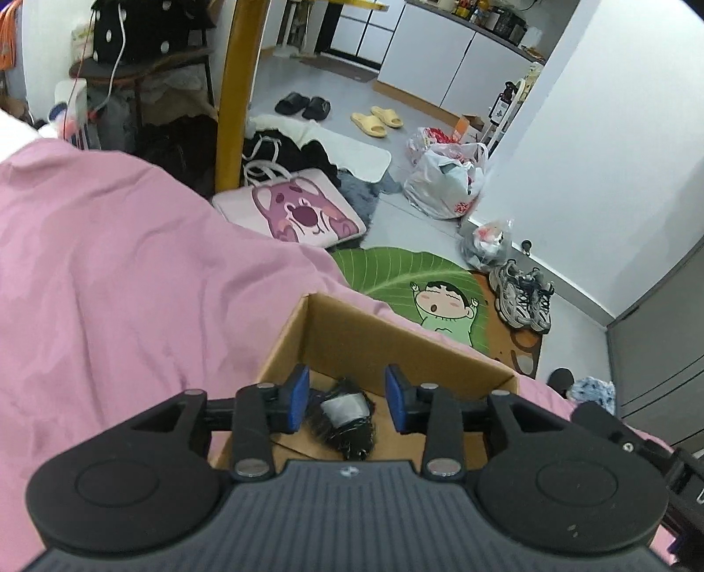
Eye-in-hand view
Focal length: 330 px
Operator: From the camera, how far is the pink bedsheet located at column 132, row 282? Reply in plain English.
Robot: I'd estimate 10.1 inches.
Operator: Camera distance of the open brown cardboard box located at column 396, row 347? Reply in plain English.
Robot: It's 8.5 inches away.
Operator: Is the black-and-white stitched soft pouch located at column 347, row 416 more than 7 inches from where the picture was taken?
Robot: yep
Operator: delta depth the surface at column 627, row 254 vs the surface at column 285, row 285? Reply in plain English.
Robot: The gap is 26.0 inches.
